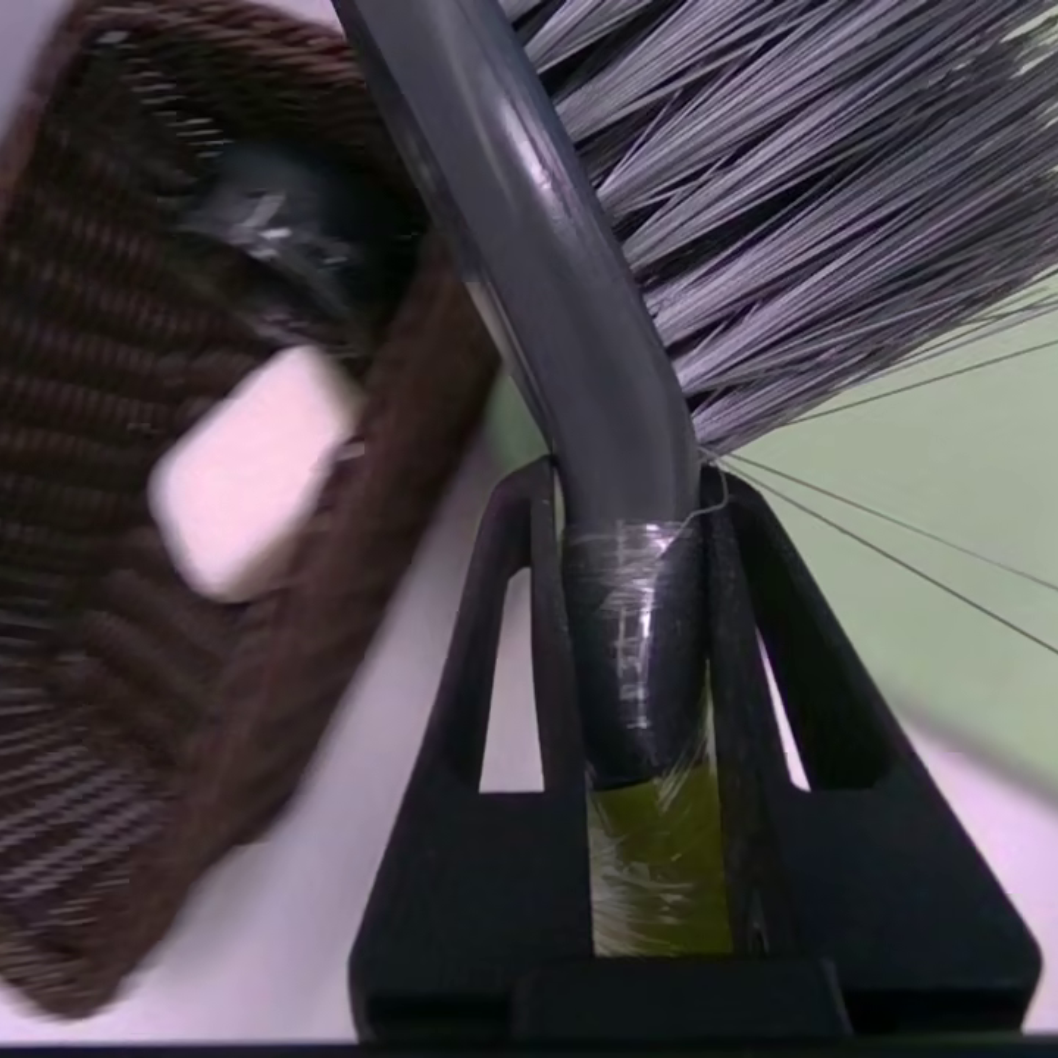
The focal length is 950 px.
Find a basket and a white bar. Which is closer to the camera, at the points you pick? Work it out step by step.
Basket: at (38, 707), depth ≈ 38.5 cm
White bar: at (252, 470), depth ≈ 33.9 cm
Comparison: 33.9 < 38.5
Answer: white bar
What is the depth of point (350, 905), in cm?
34.7
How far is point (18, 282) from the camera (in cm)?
33.6
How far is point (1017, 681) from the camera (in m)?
0.265
